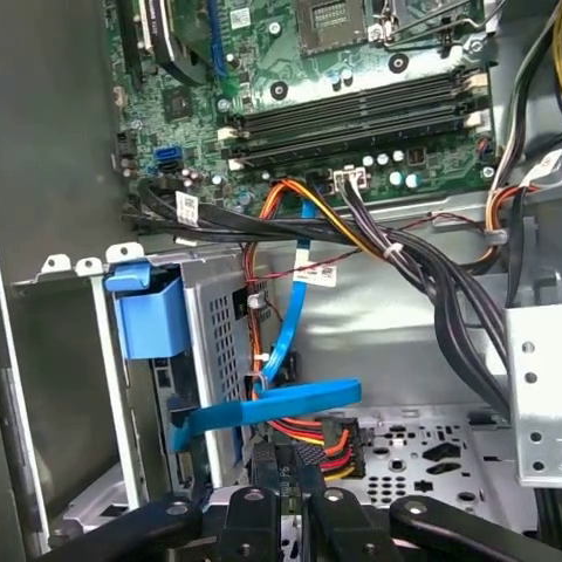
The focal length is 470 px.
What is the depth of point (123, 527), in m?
0.10
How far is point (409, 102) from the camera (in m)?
0.27
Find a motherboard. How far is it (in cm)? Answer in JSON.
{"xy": [241, 94], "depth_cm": 30.8}
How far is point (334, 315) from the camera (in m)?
0.33
